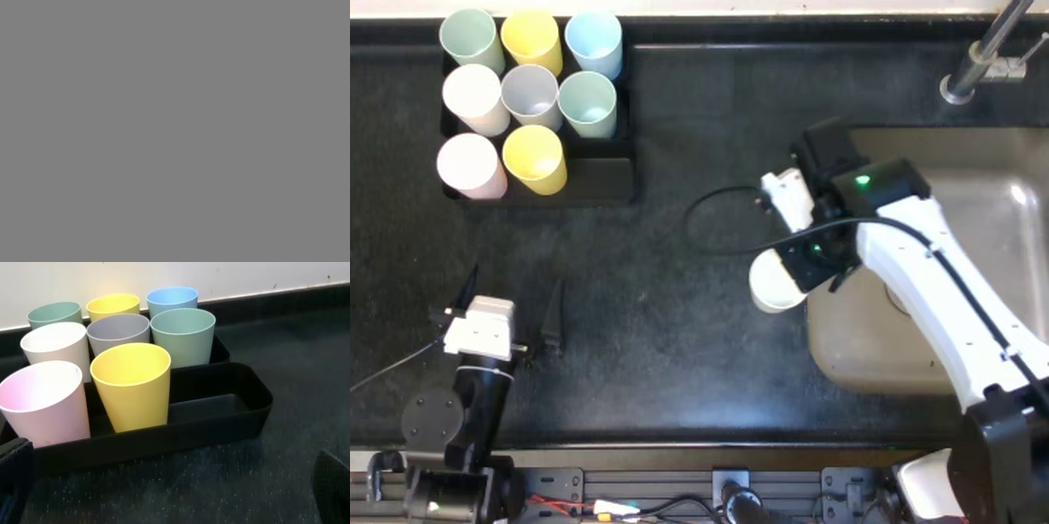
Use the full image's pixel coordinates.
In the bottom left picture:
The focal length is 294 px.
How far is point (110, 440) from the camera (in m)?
0.264
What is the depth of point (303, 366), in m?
0.411
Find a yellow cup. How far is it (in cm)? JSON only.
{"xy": [133, 385], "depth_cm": 24.6}
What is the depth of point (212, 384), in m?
0.353
